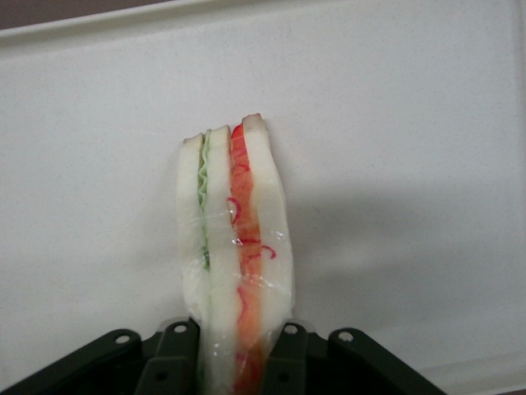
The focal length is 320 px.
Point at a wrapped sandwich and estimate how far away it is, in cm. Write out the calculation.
Position in the image: (234, 248)
Edges: (181, 260), (292, 250)
Size in pixels = sqrt((292 - 181)^2 + (260 - 250)^2) = 111 px
Actual size: about 4.7 cm
Depth = focal length * actual size / size in pixels = 320 * 4.7 / 111 = 13.5 cm
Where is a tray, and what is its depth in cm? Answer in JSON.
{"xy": [394, 164], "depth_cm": 19.3}
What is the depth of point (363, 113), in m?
0.188
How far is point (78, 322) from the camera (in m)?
0.199
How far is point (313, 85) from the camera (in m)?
0.185
